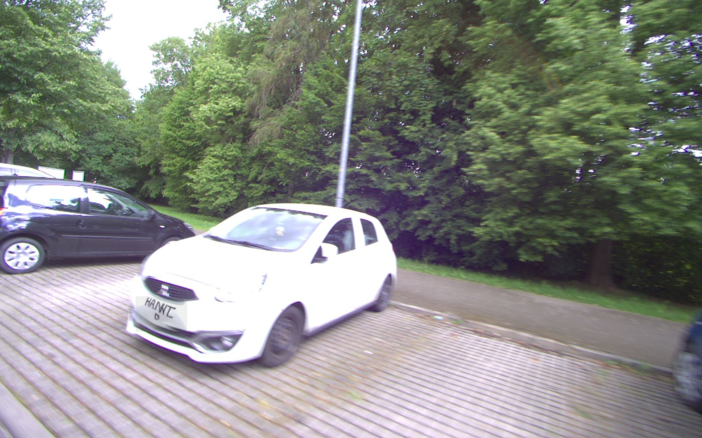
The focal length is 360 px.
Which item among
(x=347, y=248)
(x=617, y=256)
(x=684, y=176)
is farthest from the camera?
(x=617, y=256)

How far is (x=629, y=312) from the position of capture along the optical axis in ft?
23.3

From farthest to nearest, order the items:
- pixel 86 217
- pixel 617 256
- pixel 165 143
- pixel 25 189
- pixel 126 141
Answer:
pixel 126 141, pixel 165 143, pixel 617 256, pixel 86 217, pixel 25 189

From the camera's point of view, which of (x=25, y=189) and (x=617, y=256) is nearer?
(x=25, y=189)

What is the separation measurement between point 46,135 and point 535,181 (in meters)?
39.6

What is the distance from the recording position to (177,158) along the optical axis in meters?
27.6

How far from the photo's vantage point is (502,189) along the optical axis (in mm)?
9642

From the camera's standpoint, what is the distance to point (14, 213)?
5.40 m

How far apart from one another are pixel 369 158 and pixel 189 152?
20.7 metres

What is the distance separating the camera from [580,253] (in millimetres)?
11926

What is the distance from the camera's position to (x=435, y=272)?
968cm

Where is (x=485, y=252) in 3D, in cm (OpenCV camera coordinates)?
(392, 66, 1069)

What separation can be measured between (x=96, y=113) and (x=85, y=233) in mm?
7692

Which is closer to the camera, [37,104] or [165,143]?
[37,104]

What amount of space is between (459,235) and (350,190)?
3.78 meters

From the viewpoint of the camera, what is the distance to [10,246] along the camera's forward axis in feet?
17.6

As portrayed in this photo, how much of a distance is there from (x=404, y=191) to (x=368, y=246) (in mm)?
7112

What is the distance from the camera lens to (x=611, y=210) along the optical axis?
376 inches

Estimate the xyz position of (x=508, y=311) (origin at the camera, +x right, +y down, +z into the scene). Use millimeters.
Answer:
(2610, 1323, 6025)

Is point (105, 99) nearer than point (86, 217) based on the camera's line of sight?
No

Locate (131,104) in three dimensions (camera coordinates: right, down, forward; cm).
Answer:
(-849, -459, 1386)

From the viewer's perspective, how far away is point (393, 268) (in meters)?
5.54

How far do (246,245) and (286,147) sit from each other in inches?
521
